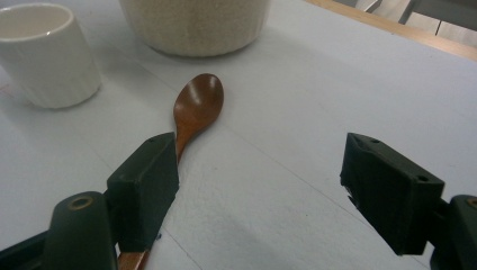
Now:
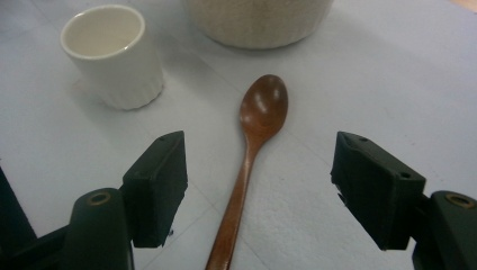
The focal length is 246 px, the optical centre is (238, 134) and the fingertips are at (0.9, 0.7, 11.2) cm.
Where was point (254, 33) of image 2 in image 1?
[191, 37]
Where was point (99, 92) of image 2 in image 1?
[23, 89]
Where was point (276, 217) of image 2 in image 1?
[206, 206]
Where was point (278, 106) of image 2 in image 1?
[214, 102]
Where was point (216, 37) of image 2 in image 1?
[157, 46]
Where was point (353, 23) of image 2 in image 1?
[290, 39]
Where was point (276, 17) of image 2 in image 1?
[208, 20]
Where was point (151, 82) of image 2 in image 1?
[81, 79]
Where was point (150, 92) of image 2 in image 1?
[81, 90]
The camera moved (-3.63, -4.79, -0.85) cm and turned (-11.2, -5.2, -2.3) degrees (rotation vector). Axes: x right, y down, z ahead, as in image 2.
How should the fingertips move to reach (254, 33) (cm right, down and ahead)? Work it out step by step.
In image 1: (191, 37)
Lens distortion: small
With the camera's turn undone = (191, 37) rotated by (11.2, 5.2, 2.3) degrees = (215, -24)
Shift in y = -24 - 33 = -57 px
Pixels from centre = -24 - 134 = -158 px
Depth = (focal length * move down - pixels from centre * move ahead) / shift = (246 * (-4.79) - (-158) * (-0.85)) / (-57) = (-1178.34 - 134.3) / (-57) = -1312.64 / (-57) = 23.0 cm
Right of the camera ~ 1.6 cm
Down from the camera ~ -9.6 cm
From the fingertips = (right, down, depth) - fingertips = (1.6, -9.6, 23.0) - (0.9, 0.7, 11.2) = (0.7, -10.3, 11.8) cm
Between the fingers? no
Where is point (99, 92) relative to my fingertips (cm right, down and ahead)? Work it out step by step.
In image 1: (23, 89)
Lens distortion: small
With the camera's turn undone = (23, 89) rotated by (11.2, 5.2, 2.3) degrees = (52, 34)
Shift in y = 34 - 92 = -58 px
Pixels from centre = 34 - 134 = -100 px
Depth = (focal length * move down - pixels from centre * move ahead) / shift = (246 * (-4.79) - (-100) * (-0.85)) / (-58) = (-1178.34 - 85) / (-58) = -1263.34 / (-58) = 21.8 cm
Right of the camera = (x - centre x) * depth / focal length = (99 - 238) * 21.8 / 246 = -12.3 cm
Down from the camera = (y - centre y) * depth / focal length = (92 - 134) * 21.8 / 246 = -3.7 cm
From the fingertips = (right, down, depth) - fingertips = (-12.3, -3.7, 21.8) - (0.9, 0.7, 11.2) = (-13.2, -4.4, 10.6) cm
Between the fingers? no
